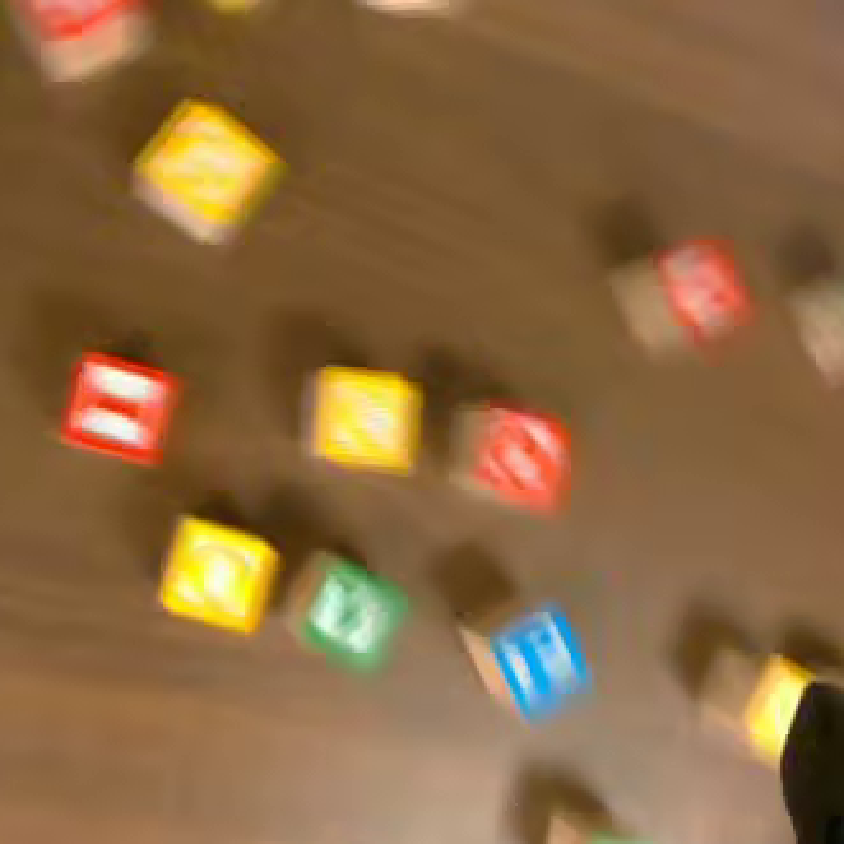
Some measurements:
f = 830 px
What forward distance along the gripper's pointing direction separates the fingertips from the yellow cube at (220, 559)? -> 0.164 metres
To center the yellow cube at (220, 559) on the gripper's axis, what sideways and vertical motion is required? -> 0.036 metres left, 0.080 metres down
